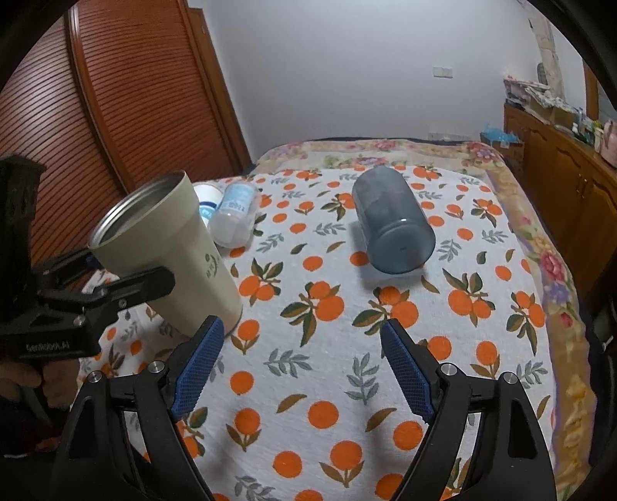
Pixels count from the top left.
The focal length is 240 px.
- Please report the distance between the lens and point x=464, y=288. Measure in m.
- 0.178 m.
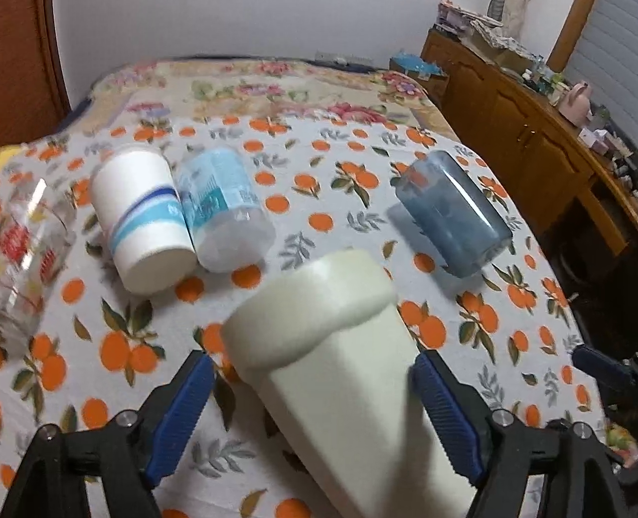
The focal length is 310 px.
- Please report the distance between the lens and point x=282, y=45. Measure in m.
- 1.682 m.
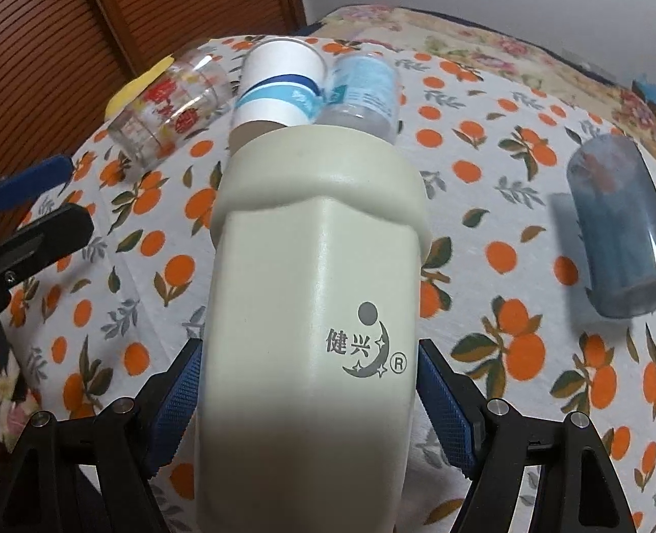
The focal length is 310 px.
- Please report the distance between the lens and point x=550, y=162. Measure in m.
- 0.193 m.
